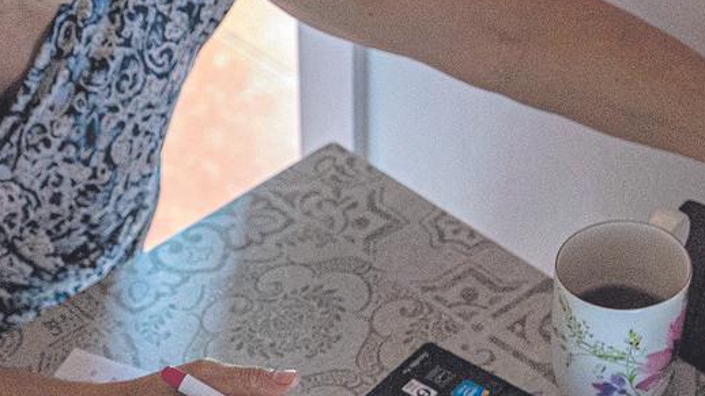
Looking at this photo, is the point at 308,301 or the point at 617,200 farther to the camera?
the point at 617,200

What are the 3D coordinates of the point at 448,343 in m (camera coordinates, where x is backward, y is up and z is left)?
(-1.15, -0.11, -0.07)

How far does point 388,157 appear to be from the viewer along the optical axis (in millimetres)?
1724

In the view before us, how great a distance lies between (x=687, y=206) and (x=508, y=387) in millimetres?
223

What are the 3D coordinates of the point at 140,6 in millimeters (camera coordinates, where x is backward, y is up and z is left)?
(-1289, 164, 181)

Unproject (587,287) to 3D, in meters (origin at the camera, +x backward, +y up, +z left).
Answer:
(-1.10, -0.07, -0.17)

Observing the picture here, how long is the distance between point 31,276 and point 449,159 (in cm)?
48

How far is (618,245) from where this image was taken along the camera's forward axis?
1.09m

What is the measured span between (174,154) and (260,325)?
1.51 meters

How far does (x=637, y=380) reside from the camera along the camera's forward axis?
1.05m

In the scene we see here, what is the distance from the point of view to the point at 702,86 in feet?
3.83

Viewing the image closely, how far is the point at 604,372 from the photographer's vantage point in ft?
3.43

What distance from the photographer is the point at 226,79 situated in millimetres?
2832

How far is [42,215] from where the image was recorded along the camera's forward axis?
1.35m

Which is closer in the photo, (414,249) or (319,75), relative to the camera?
(414,249)

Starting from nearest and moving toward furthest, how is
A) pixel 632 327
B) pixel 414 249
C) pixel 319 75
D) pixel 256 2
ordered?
1. pixel 632 327
2. pixel 414 249
3. pixel 319 75
4. pixel 256 2

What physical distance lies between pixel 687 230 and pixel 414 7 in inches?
12.1

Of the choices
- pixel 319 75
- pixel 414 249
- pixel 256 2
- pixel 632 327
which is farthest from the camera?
pixel 256 2

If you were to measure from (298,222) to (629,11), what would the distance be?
0.33m

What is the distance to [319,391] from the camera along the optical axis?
112cm

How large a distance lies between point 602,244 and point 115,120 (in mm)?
470

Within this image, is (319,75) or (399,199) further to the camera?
(319,75)

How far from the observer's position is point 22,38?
4.15 ft
